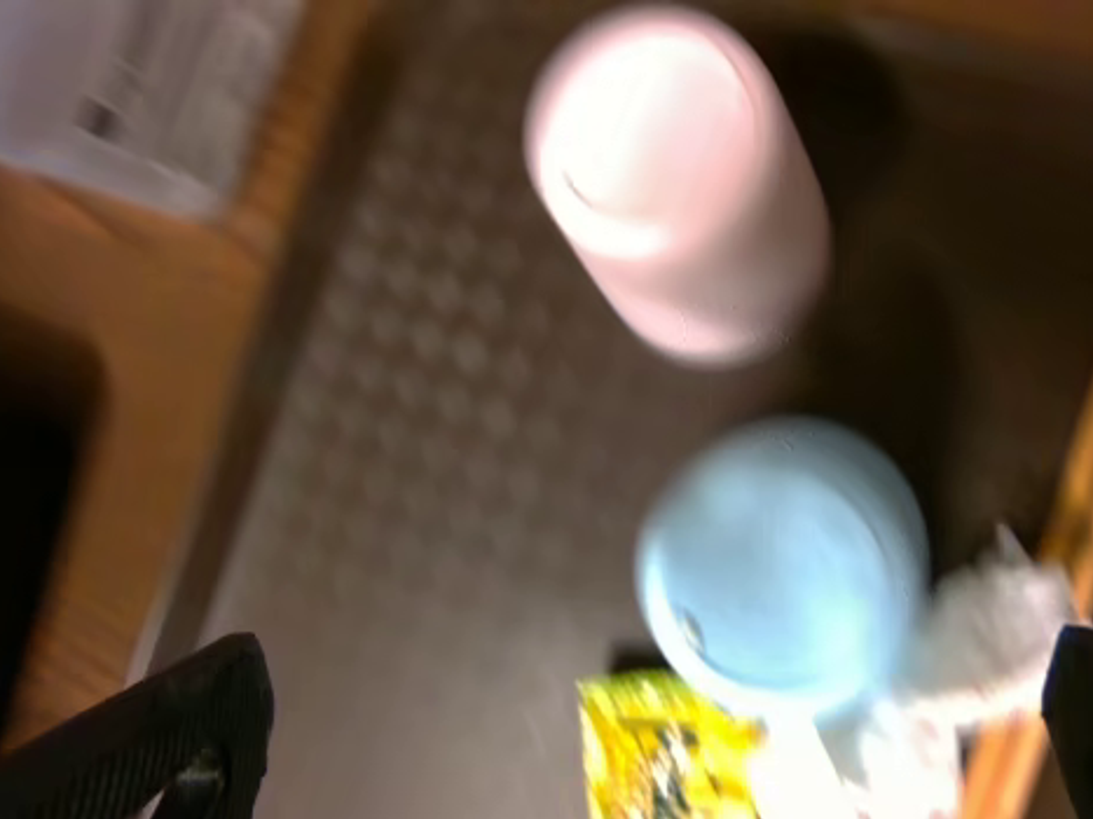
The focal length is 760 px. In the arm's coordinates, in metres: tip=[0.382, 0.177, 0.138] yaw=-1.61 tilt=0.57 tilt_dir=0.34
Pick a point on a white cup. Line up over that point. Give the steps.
White cup: at (675, 183)
Going straight down, the gripper lands at: (728, 621)
Gap right in the picture ≈ -0.013 m
Gap up in the picture ≈ 0.092 m
Picture right, in the arm's axes = (cos(yaw), sin(yaw)) = (cos(-1.61), sin(-1.61)) = (-0.039, -0.999)
Picture up, in the arm's axes = (-sin(yaw), cos(yaw)) = (0.999, -0.039)
Move = gap right × picture right + gap up × picture up = -0.013 × (-0.039, -0.999) + 0.092 × (0.999, -0.039) = (0.092, 0.009) m
New position = tip + move = (0.382, 0.177) + (0.092, 0.009) = (0.474, 0.186) m
Distance to move = √(0.092² + 0.009²) = 0.092 m
Lined up before the move (within 0.02 m)? 0.092 ≥ 0.02, so no
